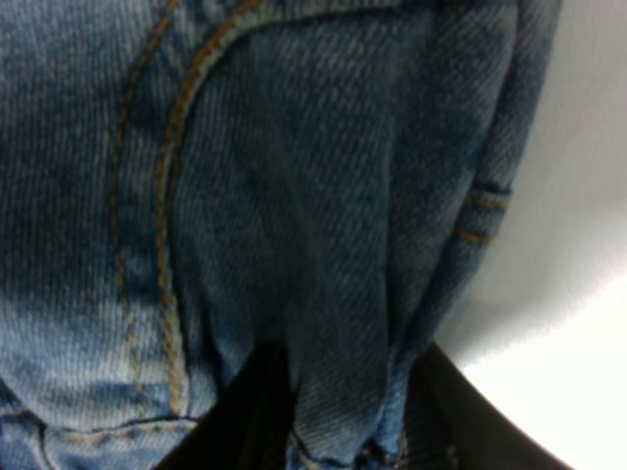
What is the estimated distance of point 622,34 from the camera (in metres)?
0.085

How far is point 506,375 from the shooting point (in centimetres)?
11.4

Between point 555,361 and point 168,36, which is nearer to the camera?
point 168,36

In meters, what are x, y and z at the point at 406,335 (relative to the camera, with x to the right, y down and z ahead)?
(0.016, 0.017, 0.100)

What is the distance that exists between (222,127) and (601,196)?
6.1cm

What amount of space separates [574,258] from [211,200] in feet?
0.203

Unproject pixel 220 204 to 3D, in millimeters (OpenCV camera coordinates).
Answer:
(-15, -5, 97)

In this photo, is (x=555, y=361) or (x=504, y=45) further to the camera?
(x=555, y=361)

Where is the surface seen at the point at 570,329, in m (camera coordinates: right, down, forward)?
(0.046, 0.017, 0.108)

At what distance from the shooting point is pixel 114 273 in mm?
99

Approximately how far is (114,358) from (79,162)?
0.112 ft

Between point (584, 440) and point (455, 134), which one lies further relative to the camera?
point (584, 440)

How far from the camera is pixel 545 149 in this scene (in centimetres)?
9.4

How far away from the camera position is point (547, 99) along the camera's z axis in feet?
0.296

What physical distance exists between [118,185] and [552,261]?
2.87 inches

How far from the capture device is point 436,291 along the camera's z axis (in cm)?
9.9

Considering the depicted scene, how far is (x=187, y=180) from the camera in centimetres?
9.5

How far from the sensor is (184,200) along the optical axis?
0.096m

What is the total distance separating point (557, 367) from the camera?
0.368ft

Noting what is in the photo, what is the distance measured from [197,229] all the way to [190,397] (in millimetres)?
31
